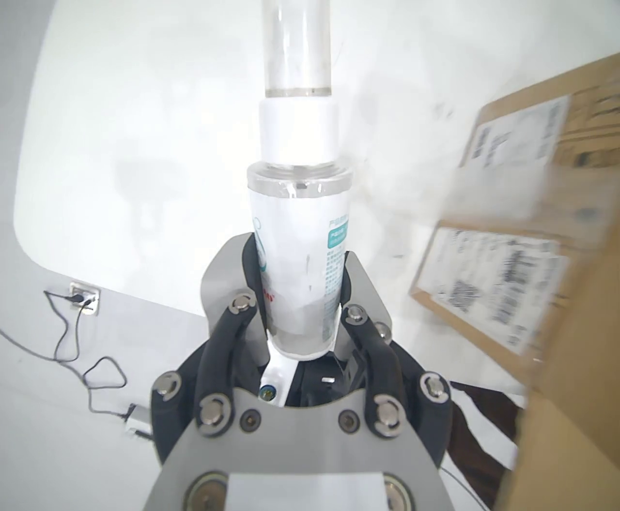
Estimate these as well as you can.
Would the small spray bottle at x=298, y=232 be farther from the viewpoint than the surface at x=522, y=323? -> No.
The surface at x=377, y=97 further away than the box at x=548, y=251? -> Yes.
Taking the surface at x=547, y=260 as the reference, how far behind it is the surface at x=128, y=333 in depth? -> 74.2 centimeters.
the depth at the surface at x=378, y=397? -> 6.2 centimeters.
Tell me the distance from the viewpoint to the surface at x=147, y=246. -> 24.9 centimeters.
